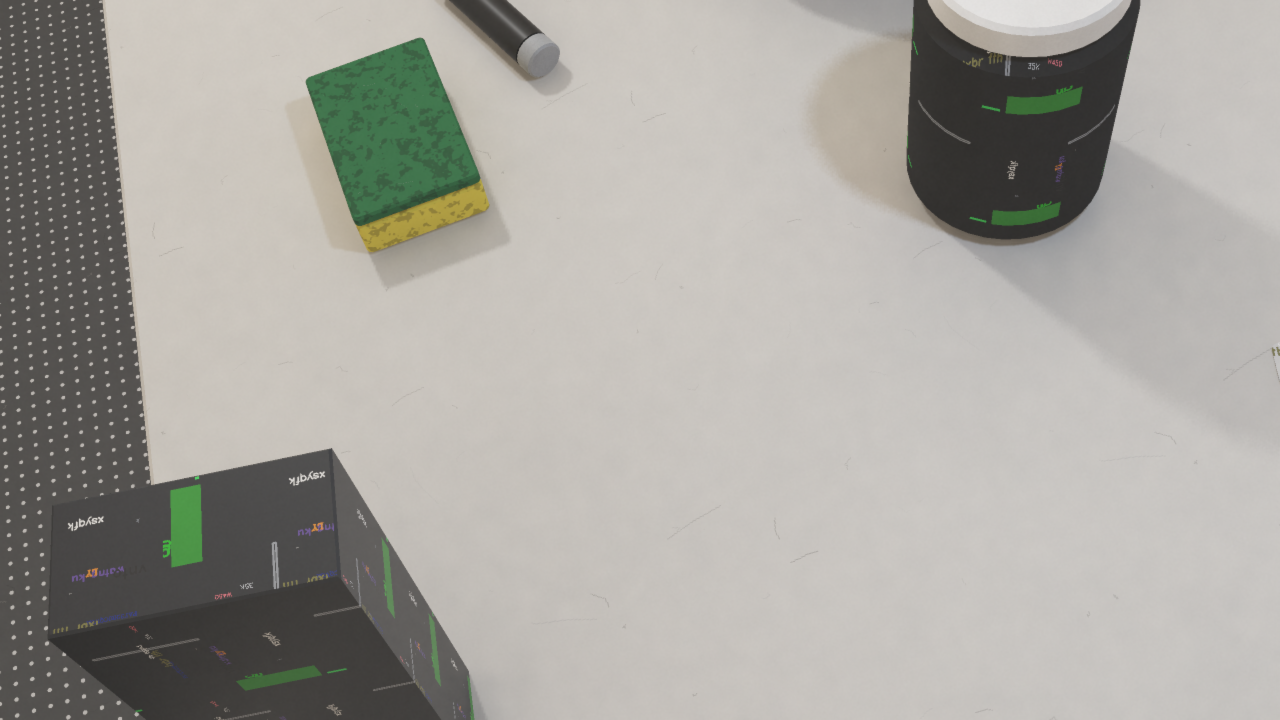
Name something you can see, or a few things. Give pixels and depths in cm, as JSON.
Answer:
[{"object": "box", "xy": [249, 601], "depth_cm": 41.2}]

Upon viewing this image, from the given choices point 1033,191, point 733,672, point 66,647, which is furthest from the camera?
point 1033,191

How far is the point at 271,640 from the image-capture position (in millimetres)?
435

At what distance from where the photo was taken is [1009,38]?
55.1 centimetres

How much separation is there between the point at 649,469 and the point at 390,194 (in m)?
0.166

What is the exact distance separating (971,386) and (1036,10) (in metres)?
0.150

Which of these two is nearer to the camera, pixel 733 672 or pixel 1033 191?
pixel 733 672

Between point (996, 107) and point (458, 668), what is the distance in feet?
0.926

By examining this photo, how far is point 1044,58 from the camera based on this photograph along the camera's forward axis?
1.834ft

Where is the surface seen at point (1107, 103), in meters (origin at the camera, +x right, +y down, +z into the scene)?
(0.176, -0.096, 0.593)

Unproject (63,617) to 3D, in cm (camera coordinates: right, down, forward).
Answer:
(-15.1, 6.7, 41.3)

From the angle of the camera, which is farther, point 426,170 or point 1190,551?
point 426,170

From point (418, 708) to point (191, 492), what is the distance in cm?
11.4

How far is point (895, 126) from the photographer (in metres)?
0.691

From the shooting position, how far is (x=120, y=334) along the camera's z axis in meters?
1.573

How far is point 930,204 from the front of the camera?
0.655 m

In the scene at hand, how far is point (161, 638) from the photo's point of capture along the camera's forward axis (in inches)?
16.64

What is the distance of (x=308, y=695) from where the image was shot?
47.4 centimetres
